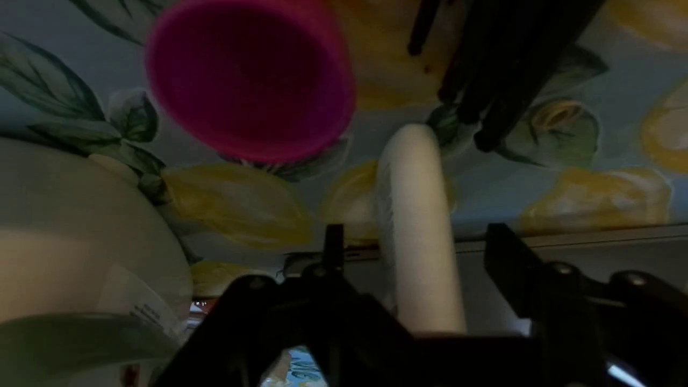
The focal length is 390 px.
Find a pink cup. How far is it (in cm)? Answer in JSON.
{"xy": [249, 67], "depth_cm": 12.8}
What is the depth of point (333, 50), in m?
0.111
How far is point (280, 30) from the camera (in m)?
0.118
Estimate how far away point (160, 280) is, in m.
0.212
